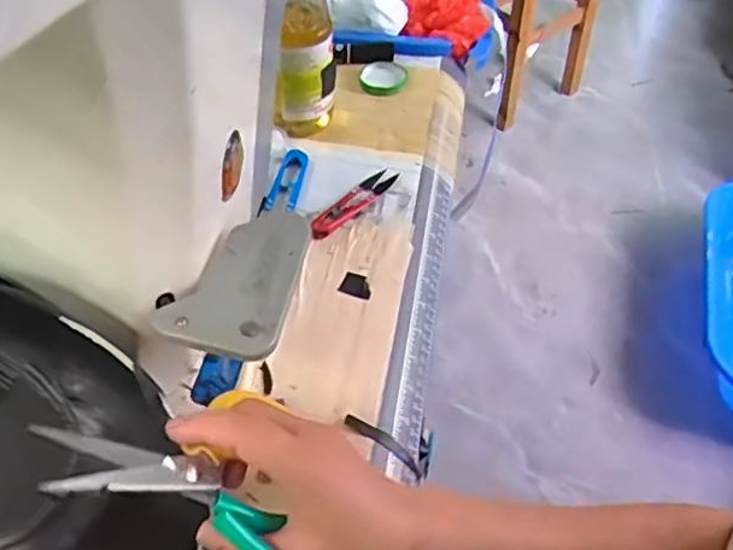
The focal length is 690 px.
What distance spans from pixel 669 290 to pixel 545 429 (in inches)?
19.88

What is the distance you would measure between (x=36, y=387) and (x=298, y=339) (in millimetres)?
180

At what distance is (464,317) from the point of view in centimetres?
141.1

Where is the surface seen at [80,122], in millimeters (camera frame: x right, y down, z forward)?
(-124, -66, 291)

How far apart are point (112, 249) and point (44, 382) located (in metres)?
0.082

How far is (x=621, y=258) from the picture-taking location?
1650mm

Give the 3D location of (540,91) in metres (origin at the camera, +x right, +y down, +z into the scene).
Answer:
(0.484, -0.513, 1.960)

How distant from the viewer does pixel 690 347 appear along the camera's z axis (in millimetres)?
1479

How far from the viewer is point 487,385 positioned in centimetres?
134.7

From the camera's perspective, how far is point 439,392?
4.416ft

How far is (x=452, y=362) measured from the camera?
4.452 feet

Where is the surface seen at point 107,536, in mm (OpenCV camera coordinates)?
(-136, 138, 355)

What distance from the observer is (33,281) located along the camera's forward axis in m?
0.379

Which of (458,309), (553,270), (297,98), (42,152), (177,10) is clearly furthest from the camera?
(553,270)

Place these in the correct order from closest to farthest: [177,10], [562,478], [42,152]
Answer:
1. [177,10]
2. [42,152]
3. [562,478]

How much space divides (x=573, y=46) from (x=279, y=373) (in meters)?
1.845

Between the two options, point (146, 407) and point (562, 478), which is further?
point (562, 478)

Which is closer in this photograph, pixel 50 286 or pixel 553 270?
pixel 50 286

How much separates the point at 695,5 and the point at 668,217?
3.109 ft

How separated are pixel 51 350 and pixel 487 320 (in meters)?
1.162

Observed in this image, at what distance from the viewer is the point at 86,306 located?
1.268 feet

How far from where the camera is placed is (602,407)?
1.318m
